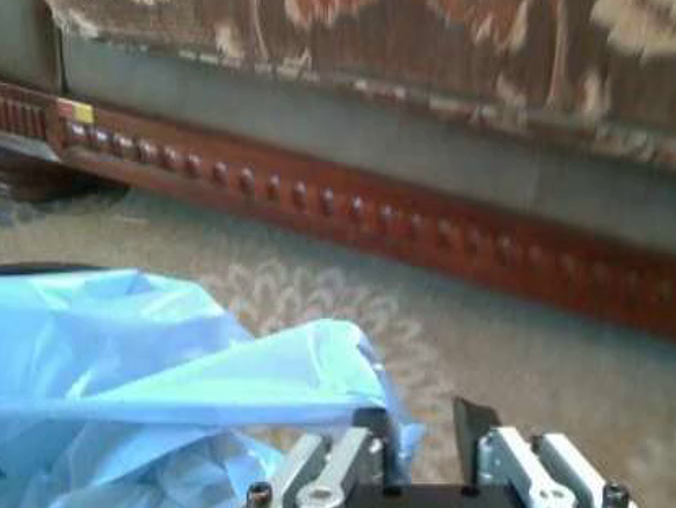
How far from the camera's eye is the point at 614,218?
62.4cm

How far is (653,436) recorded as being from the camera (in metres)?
0.63

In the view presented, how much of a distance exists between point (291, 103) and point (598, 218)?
1.326 ft

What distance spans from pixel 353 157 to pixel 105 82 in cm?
36.5

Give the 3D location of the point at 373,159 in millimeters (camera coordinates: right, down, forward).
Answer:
(47, -93, 698)

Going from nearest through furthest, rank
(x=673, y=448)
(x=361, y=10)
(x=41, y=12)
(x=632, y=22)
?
(x=632, y=22), (x=361, y=10), (x=673, y=448), (x=41, y=12)

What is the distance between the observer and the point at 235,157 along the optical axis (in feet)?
2.45

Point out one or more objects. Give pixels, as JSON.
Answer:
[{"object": "bag", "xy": [108, 389]}]

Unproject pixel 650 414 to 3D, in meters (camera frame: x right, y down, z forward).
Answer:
(0.405, 0.156, 0.654)

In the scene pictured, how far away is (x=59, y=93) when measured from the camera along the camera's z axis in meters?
0.81

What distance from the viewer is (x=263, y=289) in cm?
79.6

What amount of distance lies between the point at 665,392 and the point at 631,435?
4.07 inches

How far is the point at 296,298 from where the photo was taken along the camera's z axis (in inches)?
31.03

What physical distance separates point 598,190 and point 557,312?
21.7 centimetres

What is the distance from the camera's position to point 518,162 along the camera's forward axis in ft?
2.09

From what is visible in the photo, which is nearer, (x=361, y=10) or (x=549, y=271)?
(x=361, y=10)

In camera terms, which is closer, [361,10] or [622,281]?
[361,10]

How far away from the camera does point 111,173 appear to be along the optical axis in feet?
2.68
